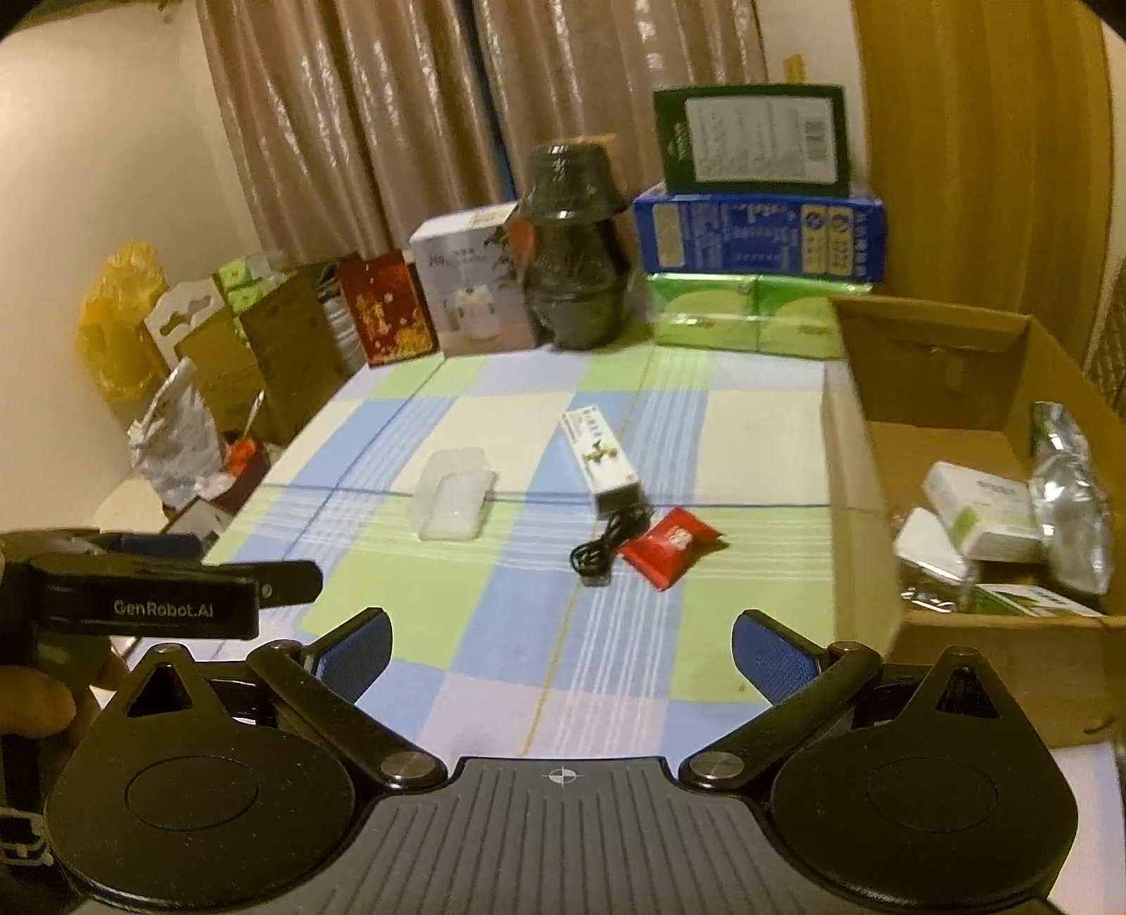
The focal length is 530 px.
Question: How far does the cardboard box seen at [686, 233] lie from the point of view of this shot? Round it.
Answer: 20 inches

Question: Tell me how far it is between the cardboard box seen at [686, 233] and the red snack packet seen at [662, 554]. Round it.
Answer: 14 inches

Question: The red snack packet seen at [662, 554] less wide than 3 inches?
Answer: Yes

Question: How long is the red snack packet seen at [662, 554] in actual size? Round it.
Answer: 2 inches

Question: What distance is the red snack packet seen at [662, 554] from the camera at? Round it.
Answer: 14 inches

